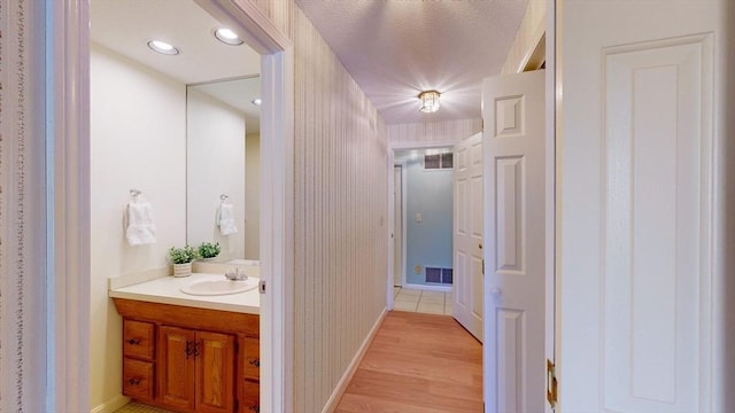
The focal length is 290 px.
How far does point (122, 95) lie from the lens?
188 centimetres

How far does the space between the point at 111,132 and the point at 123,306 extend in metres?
1.10

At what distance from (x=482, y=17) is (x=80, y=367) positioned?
2016mm

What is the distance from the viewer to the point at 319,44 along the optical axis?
5.56ft

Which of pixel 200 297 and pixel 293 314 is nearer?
pixel 293 314

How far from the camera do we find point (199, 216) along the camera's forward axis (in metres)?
2.35

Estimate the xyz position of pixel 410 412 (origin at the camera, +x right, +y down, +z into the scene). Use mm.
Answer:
(283, 1354, 1888)

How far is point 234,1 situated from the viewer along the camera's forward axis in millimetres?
975

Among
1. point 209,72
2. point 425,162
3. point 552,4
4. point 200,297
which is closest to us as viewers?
point 552,4

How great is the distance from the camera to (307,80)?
1.54 metres

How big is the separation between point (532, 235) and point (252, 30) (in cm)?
153

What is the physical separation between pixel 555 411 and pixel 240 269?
210 centimetres

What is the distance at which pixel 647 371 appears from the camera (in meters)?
0.55

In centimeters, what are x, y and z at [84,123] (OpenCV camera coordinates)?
(-58, -17, 59)

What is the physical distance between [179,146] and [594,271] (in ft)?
8.72

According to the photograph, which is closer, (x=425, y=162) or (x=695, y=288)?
(x=695, y=288)

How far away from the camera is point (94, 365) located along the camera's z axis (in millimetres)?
1716

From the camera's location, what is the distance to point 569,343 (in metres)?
0.58

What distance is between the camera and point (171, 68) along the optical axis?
2055 millimetres

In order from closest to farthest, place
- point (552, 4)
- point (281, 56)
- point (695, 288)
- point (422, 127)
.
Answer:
point (695, 288), point (552, 4), point (281, 56), point (422, 127)

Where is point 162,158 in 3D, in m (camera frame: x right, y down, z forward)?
(-1.53, -0.36, 2.15)

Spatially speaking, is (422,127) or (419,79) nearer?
(419,79)

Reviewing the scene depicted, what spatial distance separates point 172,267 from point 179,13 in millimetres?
1701
